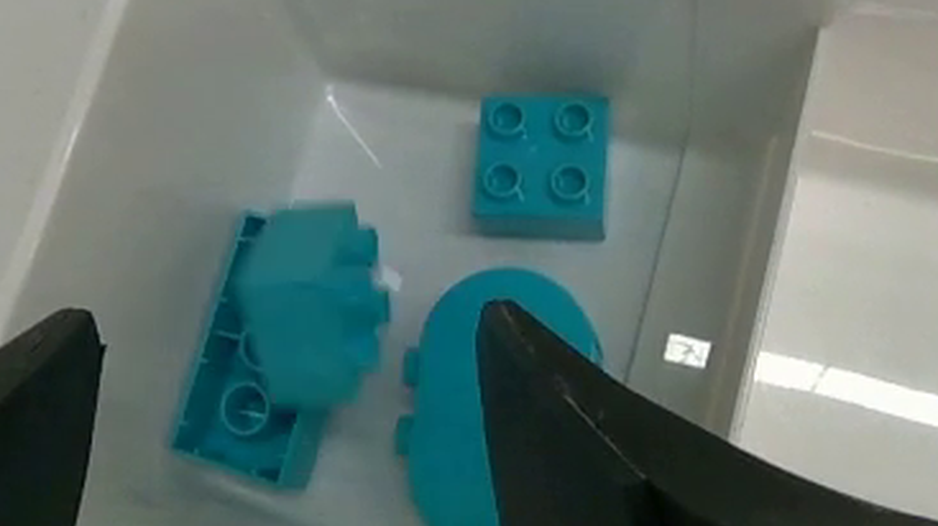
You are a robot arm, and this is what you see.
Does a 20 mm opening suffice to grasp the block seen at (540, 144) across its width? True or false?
false
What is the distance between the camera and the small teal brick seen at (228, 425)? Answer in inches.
Somewhere near 9.6 in.
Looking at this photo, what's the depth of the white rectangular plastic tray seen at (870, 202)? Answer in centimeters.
Depth: 23.3 cm.
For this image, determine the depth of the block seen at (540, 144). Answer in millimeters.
244 mm from the camera.
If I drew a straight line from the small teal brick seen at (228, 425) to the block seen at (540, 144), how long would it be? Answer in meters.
Roughly 0.101 m in a straight line.
